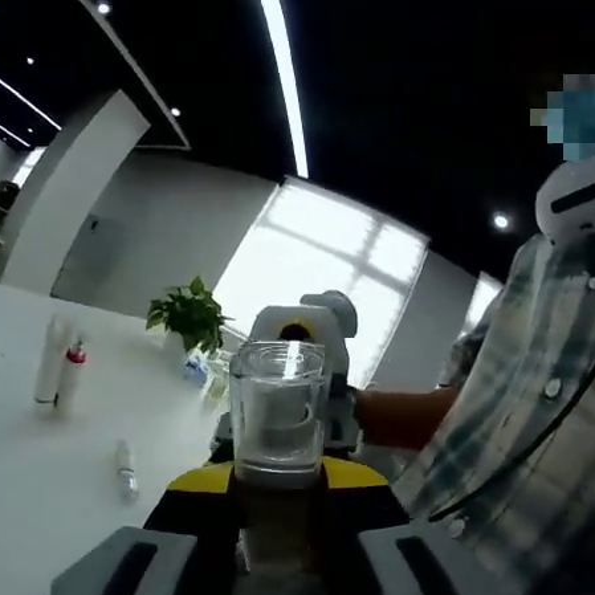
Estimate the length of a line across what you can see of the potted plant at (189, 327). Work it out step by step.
Actual span ~ 33.5 cm
Edges: (167, 291), (205, 352)
Span in the image = sqrt((205 - 167)**2 + (352 - 291)**2) = 72 px
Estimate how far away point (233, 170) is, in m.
2.838
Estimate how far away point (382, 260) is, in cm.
260.5
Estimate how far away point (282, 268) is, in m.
2.705
